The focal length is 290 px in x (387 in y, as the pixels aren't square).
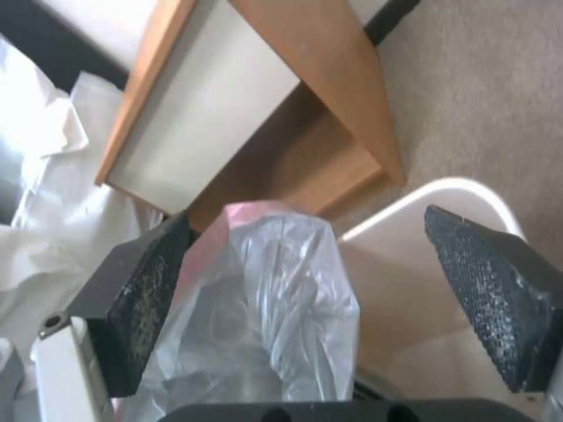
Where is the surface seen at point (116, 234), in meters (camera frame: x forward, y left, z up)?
(0.589, 0.344, -0.039)

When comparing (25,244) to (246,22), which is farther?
(25,244)

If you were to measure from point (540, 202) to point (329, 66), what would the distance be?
340 millimetres

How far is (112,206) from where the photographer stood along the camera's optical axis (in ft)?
1.97

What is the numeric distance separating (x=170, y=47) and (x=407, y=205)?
30.5 cm

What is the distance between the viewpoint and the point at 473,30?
21.43 inches

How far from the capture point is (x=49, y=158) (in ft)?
1.85

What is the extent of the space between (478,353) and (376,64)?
0.50m

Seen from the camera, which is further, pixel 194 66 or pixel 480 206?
pixel 194 66

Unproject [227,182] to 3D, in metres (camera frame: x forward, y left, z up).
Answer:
(0.779, 0.148, 0.055)

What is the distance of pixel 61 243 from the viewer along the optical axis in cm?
52.6

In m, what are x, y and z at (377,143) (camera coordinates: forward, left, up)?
(0.511, -0.171, 0.088)

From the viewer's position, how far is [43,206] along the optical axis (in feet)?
1.75

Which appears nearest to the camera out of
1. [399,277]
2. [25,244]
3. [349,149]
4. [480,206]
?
[480,206]

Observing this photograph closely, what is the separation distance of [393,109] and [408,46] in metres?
0.12

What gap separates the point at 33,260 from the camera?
0.43 metres

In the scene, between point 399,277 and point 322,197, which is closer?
point 399,277

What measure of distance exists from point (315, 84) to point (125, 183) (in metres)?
0.38

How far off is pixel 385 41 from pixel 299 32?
39.8 cm

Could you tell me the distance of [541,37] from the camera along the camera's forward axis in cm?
45.7

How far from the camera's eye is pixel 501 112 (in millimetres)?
467

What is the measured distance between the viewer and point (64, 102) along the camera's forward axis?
603mm

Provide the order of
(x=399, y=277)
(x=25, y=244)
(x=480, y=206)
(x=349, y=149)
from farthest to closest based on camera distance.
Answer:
(x=349, y=149) → (x=25, y=244) → (x=399, y=277) → (x=480, y=206)
